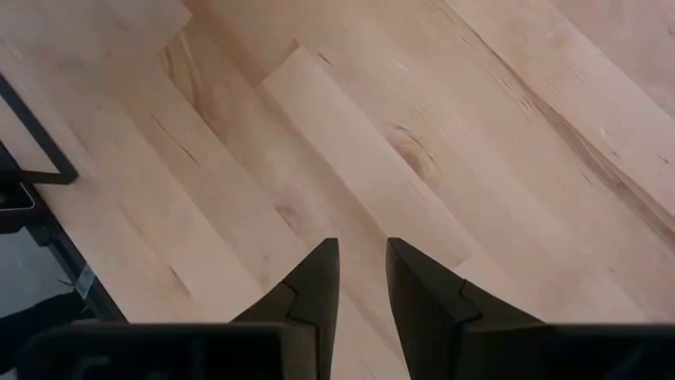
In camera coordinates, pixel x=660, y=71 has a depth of 21.1 cm.
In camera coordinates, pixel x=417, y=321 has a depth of 8.0 cm.
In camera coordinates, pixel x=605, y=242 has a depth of 21.2 cm.
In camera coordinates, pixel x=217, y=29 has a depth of 26.1 cm.
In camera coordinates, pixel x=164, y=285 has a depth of 26.0 cm.
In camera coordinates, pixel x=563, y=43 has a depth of 22.1 cm.
